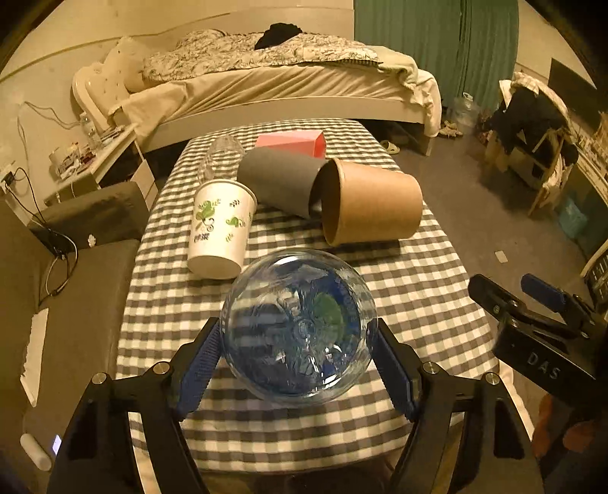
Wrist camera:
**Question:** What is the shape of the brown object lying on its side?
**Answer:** It is shaped like a slightly tapered cylinder with an open end.

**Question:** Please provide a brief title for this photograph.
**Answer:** Gripper at a Table in a Bedroom

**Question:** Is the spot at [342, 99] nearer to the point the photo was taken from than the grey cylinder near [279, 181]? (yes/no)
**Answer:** No

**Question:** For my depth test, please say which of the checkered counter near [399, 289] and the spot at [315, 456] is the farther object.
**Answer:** The checkered counter near [399, 289]

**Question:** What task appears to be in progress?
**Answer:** A two-jawed gripper appears to be grasping or handling a clear, bluish round container.

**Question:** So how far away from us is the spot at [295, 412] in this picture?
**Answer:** 157 mm

